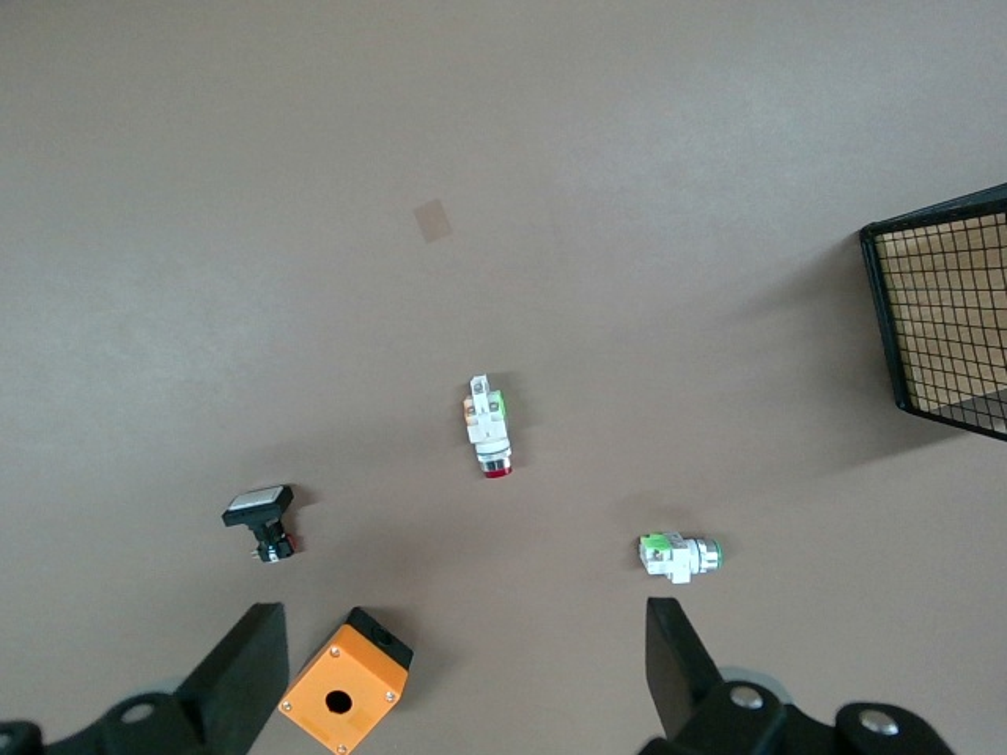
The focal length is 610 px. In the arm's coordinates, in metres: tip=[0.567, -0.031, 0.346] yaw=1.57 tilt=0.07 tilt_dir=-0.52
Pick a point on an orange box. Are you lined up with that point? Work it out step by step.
Orange box: at (351, 683)
Where the gripper would land: (511, 394)
Offset right in the image ≈ -0.132 m
Offset up in the image ≈ -0.225 m
Image right, in the arm's axes = (cos(yaw), sin(yaw)) = (cos(1.57), sin(1.57)) = (0.001, 1.000)
Image up, in the arm's axes = (-sin(yaw), cos(yaw)) = (-1.000, 0.001)
Move = offset right × image right + offset up × image up = -0.132 × (0.001, 1.000) + (-0.225) × (-1.000, 0.001) = (0.225, -0.132) m
New position = tip + move = (0.567, -0.031) + (0.225, -0.132) = (0.792, -0.163) m
Length of the move = √(0.225² + (-0.132)²) = 0.261 m
Lined up (within 0.02 m)? 0.261 ≥ 0.02, so no
